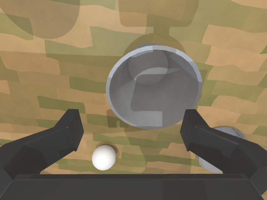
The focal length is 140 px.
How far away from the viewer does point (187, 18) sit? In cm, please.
Looks like 15.5 centimetres.
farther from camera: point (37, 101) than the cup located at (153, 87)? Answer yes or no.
Yes.
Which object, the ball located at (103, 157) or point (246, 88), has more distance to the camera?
The ball located at (103, 157) is the farther one.
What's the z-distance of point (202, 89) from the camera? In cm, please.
It's roughly 20.1 centimetres from the lens.
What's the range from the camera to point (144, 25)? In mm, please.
Roughly 160 millimetres from the viewpoint.
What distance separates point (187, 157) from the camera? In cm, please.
Its depth is about 28.5 centimetres.
